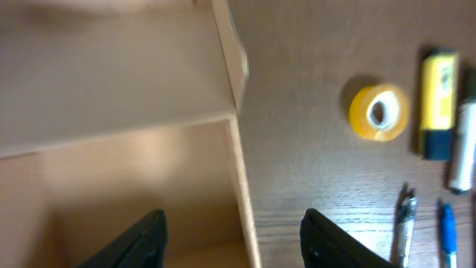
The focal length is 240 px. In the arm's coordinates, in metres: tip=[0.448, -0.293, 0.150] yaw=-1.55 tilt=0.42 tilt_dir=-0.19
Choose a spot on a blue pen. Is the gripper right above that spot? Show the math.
Blue pen: at (447, 220)
Going straight down, the gripper lands at: (224, 160)
Error right in the picture ≈ 0.250 m
Error up in the picture ≈ -0.069 m
Picture right, in the arm's axes = (cos(yaw), sin(yaw)) = (cos(-1.55), sin(-1.55)) = (0.021, -1.000)
Picture up, in the arm's axes = (-sin(yaw), cos(yaw)) = (1.000, 0.021)
Move = error right × picture right + error up × picture up = 0.250 × (0.021, -1.000) + (-0.069) × (1.000, 0.021) = (-0.064, -0.251) m
Goal = tip + move = (0.448, -0.293) + (-0.064, -0.251) = (0.384, -0.544) m
Distance to move = √((-0.064)² + (-0.251)²) = 0.259 m
Lined up (within 0.02 m)? 0.259 ≥ 0.02, so no
